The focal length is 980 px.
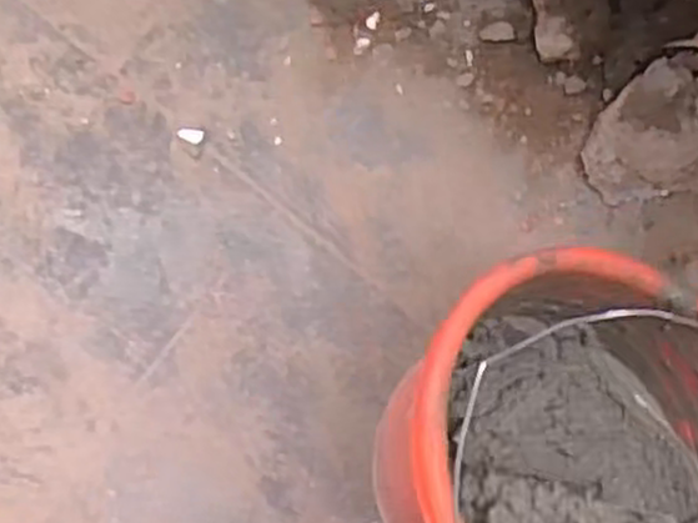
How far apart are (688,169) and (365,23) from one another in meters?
0.26

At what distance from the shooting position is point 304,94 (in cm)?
73.4

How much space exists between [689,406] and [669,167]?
0.18 meters

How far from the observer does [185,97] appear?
2.469 ft

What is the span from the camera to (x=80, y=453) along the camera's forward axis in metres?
0.78

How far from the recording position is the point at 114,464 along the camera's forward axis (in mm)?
779

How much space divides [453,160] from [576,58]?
0.12 m

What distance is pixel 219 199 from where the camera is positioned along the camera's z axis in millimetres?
750

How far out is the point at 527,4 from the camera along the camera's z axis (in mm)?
699

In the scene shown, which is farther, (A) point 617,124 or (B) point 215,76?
(B) point 215,76

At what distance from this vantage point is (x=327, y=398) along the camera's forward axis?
2.446 ft

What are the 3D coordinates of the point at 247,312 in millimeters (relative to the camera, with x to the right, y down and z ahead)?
(-73, 37, 748)

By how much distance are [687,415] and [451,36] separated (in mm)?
316

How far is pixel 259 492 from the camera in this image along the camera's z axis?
757 mm

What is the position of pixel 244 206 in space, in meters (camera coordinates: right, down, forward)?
(-0.076, -0.042, 0.746)

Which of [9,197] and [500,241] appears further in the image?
[9,197]

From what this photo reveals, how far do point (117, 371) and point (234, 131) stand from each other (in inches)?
7.92

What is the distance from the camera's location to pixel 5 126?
0.77m

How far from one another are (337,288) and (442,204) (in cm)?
10.0

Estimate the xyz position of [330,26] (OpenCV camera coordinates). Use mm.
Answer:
(-13, -174, 725)
